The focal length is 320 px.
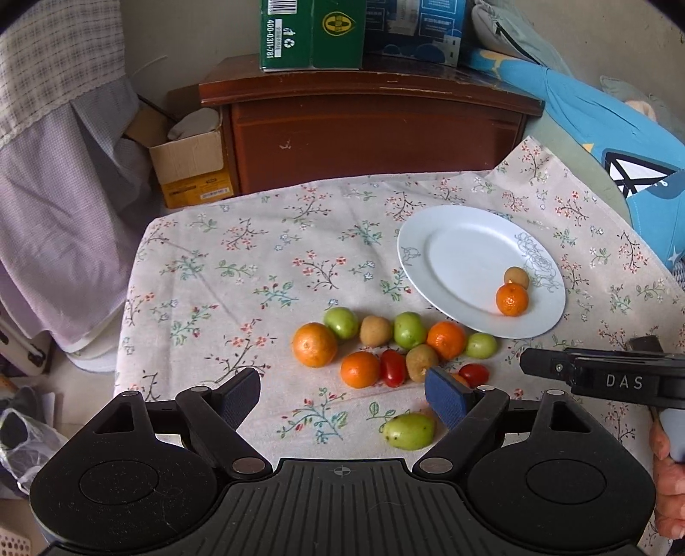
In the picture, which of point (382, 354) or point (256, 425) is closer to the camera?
point (256, 425)

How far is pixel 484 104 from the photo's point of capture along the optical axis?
36.1cm

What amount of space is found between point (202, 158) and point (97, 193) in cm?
18.4

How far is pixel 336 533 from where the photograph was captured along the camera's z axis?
42 millimetres

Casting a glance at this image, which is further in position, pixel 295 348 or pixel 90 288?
pixel 90 288

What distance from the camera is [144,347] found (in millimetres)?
247

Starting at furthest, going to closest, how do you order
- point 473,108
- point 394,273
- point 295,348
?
1. point 473,108
2. point 394,273
3. point 295,348

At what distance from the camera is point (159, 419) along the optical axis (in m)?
0.083

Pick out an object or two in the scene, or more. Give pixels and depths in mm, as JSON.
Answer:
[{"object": "floral cloth", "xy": [239, 274], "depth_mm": 319}]

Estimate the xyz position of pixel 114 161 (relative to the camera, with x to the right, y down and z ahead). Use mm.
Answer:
(-349, -204, 363)

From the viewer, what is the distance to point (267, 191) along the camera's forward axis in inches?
16.04

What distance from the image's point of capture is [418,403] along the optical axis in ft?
0.769

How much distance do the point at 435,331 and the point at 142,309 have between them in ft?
0.907

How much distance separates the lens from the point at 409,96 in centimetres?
34.8

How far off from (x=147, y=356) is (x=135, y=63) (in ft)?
2.335

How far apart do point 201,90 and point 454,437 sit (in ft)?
1.263

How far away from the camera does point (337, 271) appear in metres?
0.323

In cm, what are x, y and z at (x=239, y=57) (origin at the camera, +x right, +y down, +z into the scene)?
(-22.1, -51.1, 51.7)
